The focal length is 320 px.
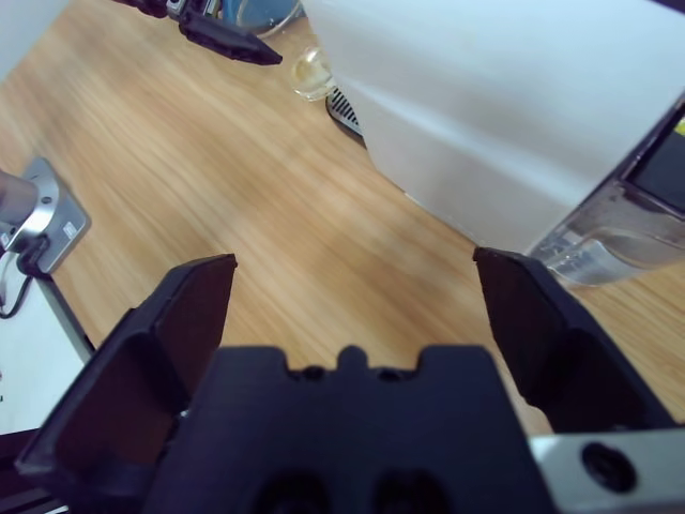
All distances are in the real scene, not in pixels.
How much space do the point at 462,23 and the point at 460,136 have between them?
0.06 metres

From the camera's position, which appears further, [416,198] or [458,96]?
[416,198]

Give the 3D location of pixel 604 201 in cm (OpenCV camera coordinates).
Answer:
(11.9, -3.3, 14.9)

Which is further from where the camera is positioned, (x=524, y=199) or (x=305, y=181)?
(x=305, y=181)

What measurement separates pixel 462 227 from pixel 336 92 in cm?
20.3

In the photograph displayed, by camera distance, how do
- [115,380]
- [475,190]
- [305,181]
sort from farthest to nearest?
[305,181] > [475,190] > [115,380]

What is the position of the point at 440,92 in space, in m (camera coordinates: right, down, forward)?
(0.046, -0.093, 0.163)

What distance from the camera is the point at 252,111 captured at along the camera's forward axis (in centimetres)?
40.5

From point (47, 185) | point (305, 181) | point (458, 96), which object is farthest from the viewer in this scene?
point (47, 185)

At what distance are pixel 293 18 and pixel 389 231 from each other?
33.1 cm

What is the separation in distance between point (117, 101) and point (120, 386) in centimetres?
58.0

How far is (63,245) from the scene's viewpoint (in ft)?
1.41

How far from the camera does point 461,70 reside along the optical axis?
14.4 cm

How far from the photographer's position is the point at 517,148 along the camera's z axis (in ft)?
0.51

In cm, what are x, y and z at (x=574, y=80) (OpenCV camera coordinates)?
(8.1, -7.0, 11.4)

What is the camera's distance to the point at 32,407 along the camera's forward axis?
403 millimetres

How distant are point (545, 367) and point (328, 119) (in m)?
0.36

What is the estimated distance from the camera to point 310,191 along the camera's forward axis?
1.181 feet

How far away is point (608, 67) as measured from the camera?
10.5 centimetres

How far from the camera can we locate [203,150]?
1.349 feet

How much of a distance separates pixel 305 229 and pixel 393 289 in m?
0.12

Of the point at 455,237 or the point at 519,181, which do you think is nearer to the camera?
the point at 519,181

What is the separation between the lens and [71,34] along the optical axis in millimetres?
549
